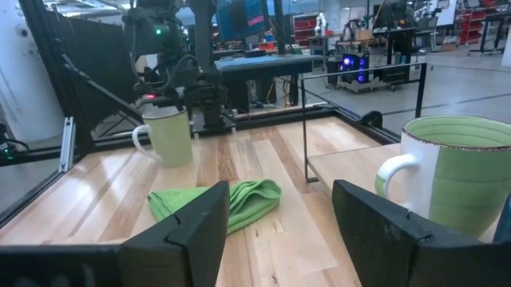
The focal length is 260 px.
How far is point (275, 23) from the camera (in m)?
1.437
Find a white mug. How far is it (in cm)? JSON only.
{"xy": [168, 135], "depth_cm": 56.8}
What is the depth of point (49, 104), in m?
3.540
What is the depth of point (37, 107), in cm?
345.1
